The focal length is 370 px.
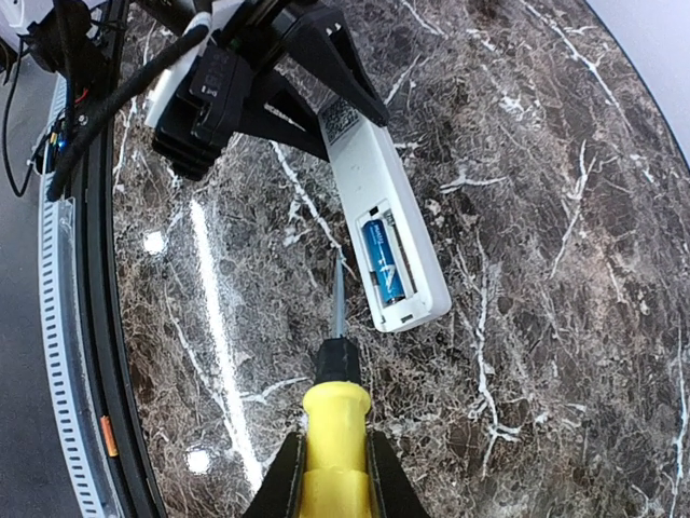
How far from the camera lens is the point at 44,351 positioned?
0.331m

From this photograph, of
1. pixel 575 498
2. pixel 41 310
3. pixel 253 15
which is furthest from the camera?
pixel 41 310

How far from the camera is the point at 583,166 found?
0.330 meters

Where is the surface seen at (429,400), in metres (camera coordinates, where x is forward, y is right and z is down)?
(0.298, 0.082, 0.122)

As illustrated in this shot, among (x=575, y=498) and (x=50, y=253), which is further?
(x=50, y=253)

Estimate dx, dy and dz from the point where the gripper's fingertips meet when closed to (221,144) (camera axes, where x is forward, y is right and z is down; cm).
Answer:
(2.3, -3.9, -9.1)

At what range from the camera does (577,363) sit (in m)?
0.291

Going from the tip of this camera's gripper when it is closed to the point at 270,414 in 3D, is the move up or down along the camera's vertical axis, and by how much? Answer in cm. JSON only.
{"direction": "down", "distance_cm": 8.5}

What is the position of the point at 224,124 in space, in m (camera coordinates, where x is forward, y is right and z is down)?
(0.114, -0.037, -0.045)

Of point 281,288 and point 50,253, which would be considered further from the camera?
point 50,253

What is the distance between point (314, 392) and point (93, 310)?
13.99 inches

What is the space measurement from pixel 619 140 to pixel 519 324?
0.865ft

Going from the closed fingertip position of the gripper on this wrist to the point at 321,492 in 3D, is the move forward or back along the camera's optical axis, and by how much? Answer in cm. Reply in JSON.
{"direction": "back", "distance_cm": 2.2}

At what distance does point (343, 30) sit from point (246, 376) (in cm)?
28.2

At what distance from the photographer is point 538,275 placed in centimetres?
31.2

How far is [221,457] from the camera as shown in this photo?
29.9cm

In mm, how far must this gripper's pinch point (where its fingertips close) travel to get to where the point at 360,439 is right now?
14

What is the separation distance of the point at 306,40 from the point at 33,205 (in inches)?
17.61

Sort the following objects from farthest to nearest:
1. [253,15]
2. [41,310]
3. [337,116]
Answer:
[41,310] → [337,116] → [253,15]

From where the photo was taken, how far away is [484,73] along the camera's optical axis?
1.189ft

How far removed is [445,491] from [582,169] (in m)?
0.352

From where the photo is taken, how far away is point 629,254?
12.06 inches

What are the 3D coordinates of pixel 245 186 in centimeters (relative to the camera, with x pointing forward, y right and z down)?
(35.4, -8.9, -7.3)

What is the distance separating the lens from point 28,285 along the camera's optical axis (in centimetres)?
35.1

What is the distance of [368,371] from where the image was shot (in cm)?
30.7

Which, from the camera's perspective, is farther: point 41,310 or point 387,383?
point 41,310

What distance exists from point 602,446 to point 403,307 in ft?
0.992
